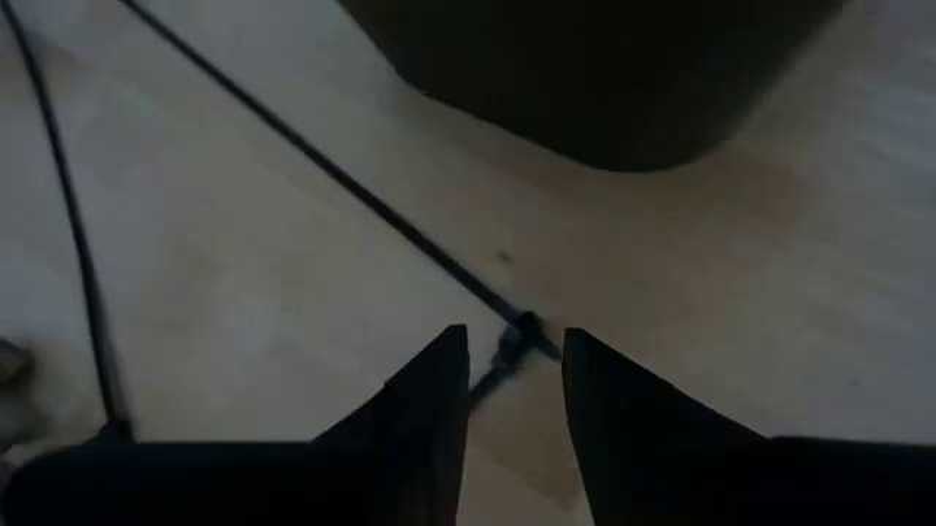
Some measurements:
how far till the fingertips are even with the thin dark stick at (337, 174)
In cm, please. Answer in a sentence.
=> In the pointing direction, the distance still to close between the jaws and the thin dark stick at (337, 174) is 9.1 cm.
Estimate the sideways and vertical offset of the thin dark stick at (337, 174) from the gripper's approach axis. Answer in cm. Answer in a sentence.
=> In the tool frame, pointing the fingers straight at the thin dark stick at (337, 174) calls for a shift of 6.4 cm to the left and 2.3 cm up.
